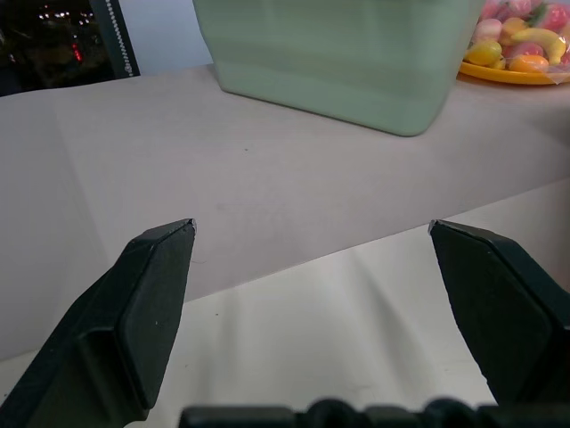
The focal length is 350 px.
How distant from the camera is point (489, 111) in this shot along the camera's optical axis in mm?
330

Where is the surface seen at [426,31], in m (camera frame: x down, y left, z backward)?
(-0.127, -0.098, -0.241)

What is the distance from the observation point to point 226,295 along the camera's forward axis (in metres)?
0.173

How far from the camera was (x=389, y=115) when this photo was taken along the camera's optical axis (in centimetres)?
29.7

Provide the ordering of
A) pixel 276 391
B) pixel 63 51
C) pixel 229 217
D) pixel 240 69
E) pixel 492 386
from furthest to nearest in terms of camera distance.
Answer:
1. pixel 63 51
2. pixel 240 69
3. pixel 229 217
4. pixel 276 391
5. pixel 492 386

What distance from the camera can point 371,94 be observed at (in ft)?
0.965

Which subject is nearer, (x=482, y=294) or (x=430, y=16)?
(x=482, y=294)

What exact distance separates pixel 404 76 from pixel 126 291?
0.267 meters

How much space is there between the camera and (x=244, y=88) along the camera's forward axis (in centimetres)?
37.5

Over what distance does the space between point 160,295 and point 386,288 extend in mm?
126

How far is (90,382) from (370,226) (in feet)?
0.582

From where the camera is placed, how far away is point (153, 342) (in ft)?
0.233

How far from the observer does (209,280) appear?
18.4 centimetres

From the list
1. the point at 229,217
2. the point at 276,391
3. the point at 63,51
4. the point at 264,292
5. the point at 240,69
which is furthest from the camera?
the point at 63,51

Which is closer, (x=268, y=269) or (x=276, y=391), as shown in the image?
(x=276, y=391)

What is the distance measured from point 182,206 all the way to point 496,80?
1.163 ft

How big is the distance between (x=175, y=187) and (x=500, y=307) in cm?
21.9

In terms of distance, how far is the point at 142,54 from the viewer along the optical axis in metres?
0.603

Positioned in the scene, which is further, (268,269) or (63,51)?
(63,51)

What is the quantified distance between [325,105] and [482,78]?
0.664ft

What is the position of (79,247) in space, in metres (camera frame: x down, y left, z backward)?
(0.019, 0.119, -0.204)

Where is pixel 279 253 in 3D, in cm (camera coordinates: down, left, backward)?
(2.1, 0.3, -19.8)

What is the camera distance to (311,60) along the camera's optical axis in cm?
30.6
